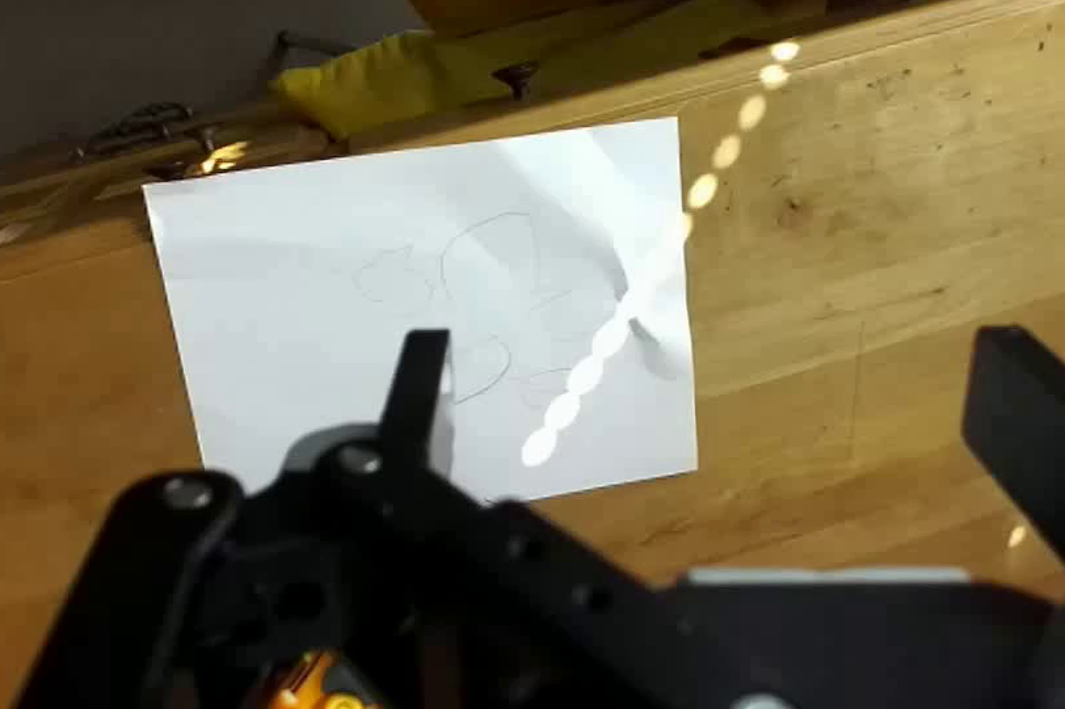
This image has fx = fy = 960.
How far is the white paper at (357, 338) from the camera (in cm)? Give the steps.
True span ~ 27.7 cm
Opposite edges: (180, 361), (685, 298)
Span in pixels = sqrt((685 - 180)**2 + (361 - 298)**2) = 509 px
Distance from the camera = focal length * true span / span in pixels = 960 * 27.7 / 509 = 52.2 cm
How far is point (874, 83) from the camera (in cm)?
53.8
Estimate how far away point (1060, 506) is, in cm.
13.2
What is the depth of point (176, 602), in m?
0.091
